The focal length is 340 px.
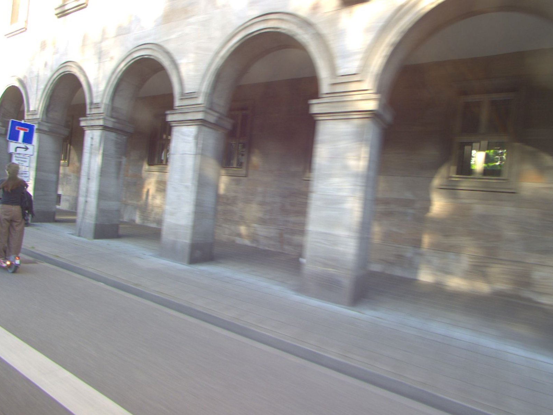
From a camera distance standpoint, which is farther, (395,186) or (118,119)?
(118,119)

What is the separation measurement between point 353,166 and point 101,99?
734 cm

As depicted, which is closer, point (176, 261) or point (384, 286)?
point (384, 286)

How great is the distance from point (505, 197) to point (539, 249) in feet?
3.87

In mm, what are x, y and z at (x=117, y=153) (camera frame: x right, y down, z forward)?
(-4360, -1429, 9622)

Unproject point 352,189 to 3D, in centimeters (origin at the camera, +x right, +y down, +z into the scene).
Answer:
(120, -27, 533)

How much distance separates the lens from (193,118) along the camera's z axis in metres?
7.28

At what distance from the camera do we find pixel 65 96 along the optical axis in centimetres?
1145

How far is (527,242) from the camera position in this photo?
22.3 feet

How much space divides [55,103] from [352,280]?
11.2 m

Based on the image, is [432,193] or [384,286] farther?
[432,193]

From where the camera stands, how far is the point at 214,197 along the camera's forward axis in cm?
769

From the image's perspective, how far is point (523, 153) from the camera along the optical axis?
693cm

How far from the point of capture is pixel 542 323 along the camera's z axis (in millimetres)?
5319

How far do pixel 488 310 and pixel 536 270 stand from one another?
6.09 feet

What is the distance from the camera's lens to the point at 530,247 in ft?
22.1

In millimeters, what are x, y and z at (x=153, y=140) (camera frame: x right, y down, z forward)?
(-4803, -2516, 13652)

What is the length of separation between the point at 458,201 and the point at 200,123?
594 centimetres

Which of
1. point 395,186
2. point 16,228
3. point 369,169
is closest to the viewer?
point 369,169

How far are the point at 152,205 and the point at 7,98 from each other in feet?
21.3

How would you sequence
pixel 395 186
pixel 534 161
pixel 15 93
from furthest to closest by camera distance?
1. pixel 15 93
2. pixel 395 186
3. pixel 534 161

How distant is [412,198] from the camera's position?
8.09 meters

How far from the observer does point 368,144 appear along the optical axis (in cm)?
527
